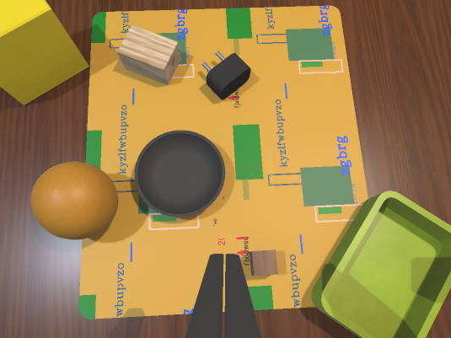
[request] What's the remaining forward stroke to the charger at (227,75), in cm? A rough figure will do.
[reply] The charger at (227,75) is 21 centimetres ahead.
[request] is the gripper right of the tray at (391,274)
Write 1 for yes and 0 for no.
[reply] 0
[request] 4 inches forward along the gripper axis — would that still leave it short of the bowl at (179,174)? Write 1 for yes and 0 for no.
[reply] 1
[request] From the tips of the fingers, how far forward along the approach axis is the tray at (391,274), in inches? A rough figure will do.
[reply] About 5 inches, forward only.
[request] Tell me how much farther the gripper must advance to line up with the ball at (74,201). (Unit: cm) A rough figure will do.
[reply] 10 centimetres more.
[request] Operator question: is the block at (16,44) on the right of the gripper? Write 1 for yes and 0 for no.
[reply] 0
